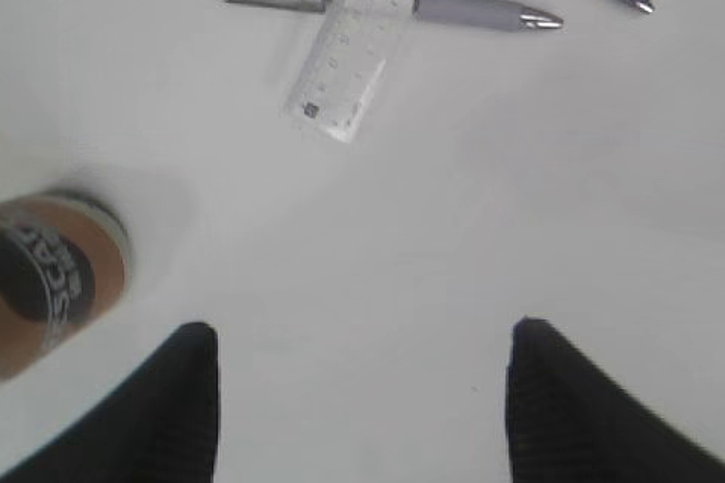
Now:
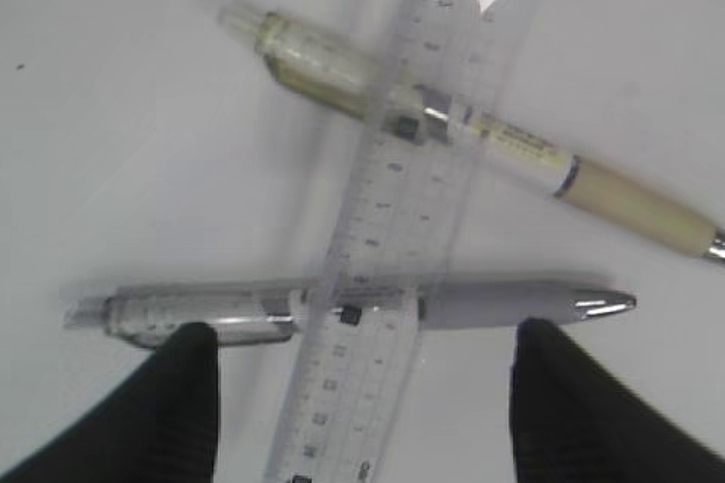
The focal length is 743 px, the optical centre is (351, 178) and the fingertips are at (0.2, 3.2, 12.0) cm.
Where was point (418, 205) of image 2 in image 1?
out of view
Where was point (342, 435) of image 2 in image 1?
[346, 78]
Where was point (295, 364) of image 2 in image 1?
[325, 21]
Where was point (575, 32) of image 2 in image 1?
out of view
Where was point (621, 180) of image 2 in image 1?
out of view
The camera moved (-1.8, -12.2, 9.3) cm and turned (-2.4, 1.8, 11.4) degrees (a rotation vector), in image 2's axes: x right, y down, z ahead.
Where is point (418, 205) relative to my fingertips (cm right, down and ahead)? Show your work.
Match in image 1: out of view, so can't triangulate
Estimated depth ≈ 19.3 cm
Right of the camera = (x − centre x) × depth / focal length = (418 − 351) × 19.3 / 743 = 1.7 cm
Down from the camera = (y − centre y) × depth / focal length = (205 − 178) × 19.3 / 743 = 0.7 cm
Offset = (right, down, depth) − fingertips = (1.7, 0.7, 19.3) − (0.2, 3.2, 12.0) = (1.5, -2.5, 7.3) cm
Between the fingers? no
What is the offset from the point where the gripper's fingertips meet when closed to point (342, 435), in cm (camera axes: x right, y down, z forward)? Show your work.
Match in image 1: (346, 78)
Lens distortion: small
With the camera's turn undone = (346, 78) rotated by (2.4, -1.8, -11.4) degrees = (300, 52)
Shift in y = 52 − 435 = -383 px
Pixels from centre = 52 − 178 = -126 px
Depth = (focal length × move down − pixels from centre × move ahead) / shift = (743 × (-12.2) − (-126) × 9.3) / (-383) = (-9064.6 − (-1171.8)) / (-383) = -7892.8 / (-383) = 20.6 cm
Right of the camera = (x − centre x) × depth / focal length = (342 − 351) × 20.6 / 743 = -0.2 cm
Down from the camera = (y − centre y) × depth / focal length = (435 − 178) × 20.6 / 743 = 7.1 cm
Offset = (right, down, depth) − fingertips = (-0.2, 7.1, 20.6) − (0.2, 3.2, 12.0) = (-0.4, 3.9, 8.6) cm
Between the fingers? no
